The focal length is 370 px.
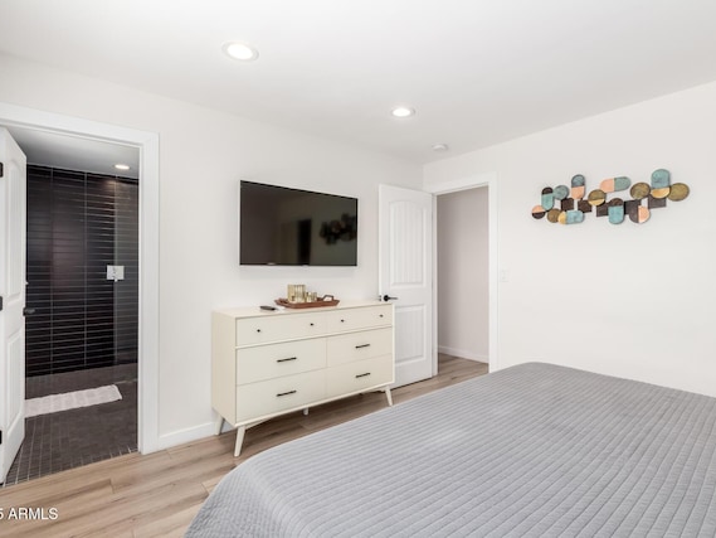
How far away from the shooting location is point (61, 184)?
166 inches

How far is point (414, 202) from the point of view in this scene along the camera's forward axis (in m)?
3.91

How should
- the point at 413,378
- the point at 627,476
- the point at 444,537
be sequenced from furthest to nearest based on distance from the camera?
the point at 413,378 > the point at 627,476 > the point at 444,537

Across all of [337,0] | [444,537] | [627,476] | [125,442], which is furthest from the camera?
[125,442]

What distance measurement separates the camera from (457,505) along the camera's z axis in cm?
87

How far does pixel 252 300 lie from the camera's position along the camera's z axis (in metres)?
2.95

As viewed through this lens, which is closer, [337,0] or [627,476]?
[627,476]

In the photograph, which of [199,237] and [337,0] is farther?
[199,237]

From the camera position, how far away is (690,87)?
2282 millimetres

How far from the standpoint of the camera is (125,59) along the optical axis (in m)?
2.10

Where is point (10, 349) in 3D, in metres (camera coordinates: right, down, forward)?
(-2.03, 0.47, 2.27)

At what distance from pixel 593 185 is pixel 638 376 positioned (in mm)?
1403

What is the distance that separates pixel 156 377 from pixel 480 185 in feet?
10.3

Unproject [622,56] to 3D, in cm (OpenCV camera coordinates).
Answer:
(141, -114, 195)

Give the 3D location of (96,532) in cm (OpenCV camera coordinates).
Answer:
(-118, 119, 174)

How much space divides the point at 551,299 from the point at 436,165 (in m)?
1.85

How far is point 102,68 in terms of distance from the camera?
86.6 inches

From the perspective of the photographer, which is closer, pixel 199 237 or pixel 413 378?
pixel 199 237

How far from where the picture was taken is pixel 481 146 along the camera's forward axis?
349 centimetres

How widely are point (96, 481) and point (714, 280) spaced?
3806 millimetres

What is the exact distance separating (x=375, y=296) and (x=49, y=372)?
3642mm

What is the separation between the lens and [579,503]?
0.87 m

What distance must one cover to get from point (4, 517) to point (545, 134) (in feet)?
13.7
